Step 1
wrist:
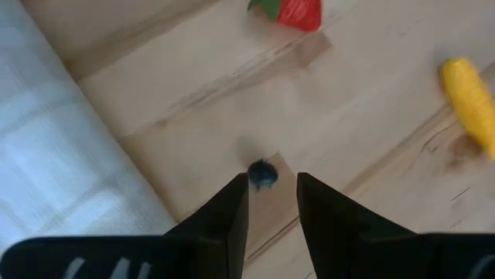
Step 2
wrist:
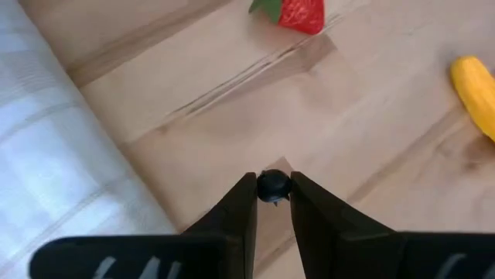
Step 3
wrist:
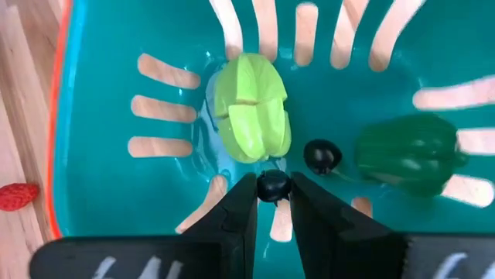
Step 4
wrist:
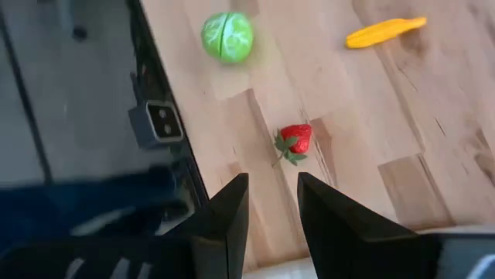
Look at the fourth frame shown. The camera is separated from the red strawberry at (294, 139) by 22.9 cm.
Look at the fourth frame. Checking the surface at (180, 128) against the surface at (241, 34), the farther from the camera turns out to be the surface at (180, 128).
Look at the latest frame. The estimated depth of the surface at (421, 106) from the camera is 22.1 cm.
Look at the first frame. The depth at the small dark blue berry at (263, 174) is 12.7 cm.
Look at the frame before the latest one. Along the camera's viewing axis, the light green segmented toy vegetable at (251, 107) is 14.3 cm out.
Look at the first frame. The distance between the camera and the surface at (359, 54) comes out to 14.9 cm.
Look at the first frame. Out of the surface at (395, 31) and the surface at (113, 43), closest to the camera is the surface at (113, 43).
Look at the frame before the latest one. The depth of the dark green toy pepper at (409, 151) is 13.3 cm.
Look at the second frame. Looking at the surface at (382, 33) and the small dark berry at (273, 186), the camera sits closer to the small dark berry at (273, 186).
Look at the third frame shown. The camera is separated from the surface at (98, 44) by 12.5 cm.
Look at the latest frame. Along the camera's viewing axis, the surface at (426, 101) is 22.0 cm out.
